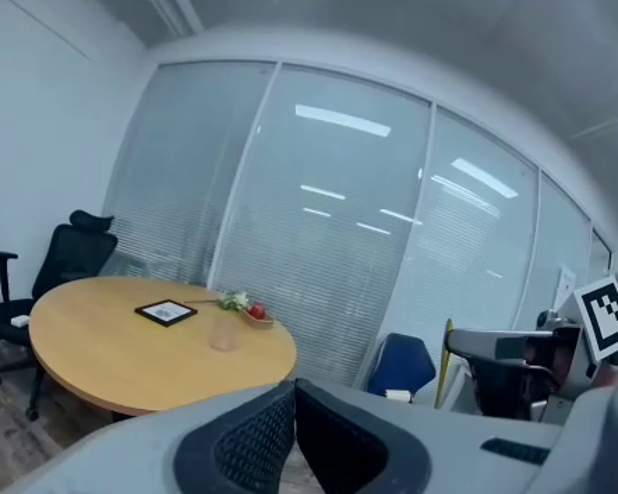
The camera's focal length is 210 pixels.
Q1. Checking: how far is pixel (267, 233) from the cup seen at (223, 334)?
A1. approx. 2.4 feet

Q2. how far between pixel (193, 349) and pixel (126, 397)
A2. approx. 0.8 feet

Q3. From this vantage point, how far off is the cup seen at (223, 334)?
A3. approx. 1.9 feet

